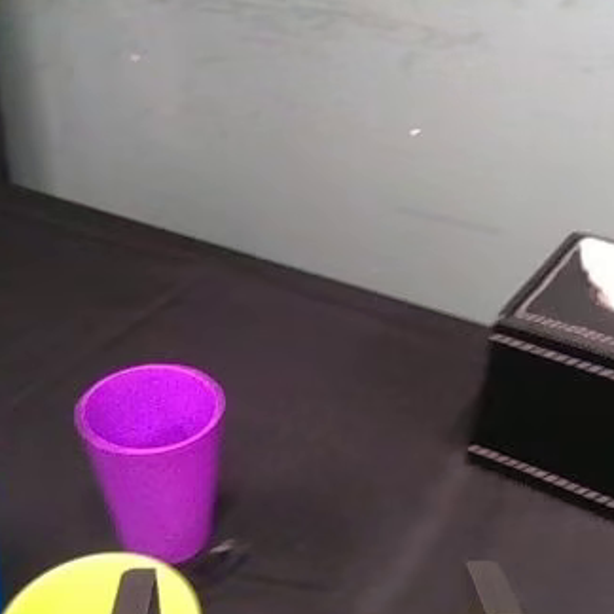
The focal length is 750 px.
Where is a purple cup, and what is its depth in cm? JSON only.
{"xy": [148, 421], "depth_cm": 37.2}
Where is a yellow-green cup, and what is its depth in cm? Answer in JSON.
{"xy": [63, 607], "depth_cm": 25.4}
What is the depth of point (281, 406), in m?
0.466
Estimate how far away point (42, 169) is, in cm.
118.2
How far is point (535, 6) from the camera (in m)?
0.658
